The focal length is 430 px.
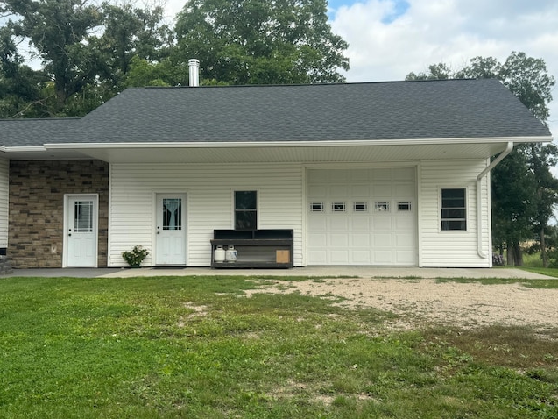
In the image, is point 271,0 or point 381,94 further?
point 271,0

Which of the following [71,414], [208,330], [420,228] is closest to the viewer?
[71,414]

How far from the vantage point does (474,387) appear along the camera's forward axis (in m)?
3.24

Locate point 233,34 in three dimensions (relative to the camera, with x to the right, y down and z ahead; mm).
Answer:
(-2949, -11316, 28091)

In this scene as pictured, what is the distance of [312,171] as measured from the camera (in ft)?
38.7

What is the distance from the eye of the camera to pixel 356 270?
1056 centimetres

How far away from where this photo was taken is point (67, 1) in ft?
89.2

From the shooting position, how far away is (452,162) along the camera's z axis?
11.1 meters

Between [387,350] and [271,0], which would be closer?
[387,350]

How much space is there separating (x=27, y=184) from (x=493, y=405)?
12.2 meters

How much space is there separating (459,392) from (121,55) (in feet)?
94.0

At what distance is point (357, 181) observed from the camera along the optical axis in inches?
460

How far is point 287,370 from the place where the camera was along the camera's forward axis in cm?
360

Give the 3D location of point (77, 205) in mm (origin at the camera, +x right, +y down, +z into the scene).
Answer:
(-5457, -107, 11745)

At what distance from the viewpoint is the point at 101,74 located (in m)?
27.1

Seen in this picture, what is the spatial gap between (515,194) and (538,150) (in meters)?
4.50

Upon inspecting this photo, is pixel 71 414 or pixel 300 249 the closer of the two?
pixel 71 414

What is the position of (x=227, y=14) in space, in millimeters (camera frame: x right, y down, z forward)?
(-3423, -12909, 28731)

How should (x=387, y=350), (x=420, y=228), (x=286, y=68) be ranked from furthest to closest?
(x=286, y=68)
(x=420, y=228)
(x=387, y=350)

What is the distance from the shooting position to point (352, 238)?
11.7 meters

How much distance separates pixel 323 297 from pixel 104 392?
165 inches

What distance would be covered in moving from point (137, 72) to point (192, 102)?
1251cm

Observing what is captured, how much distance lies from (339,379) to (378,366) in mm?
448
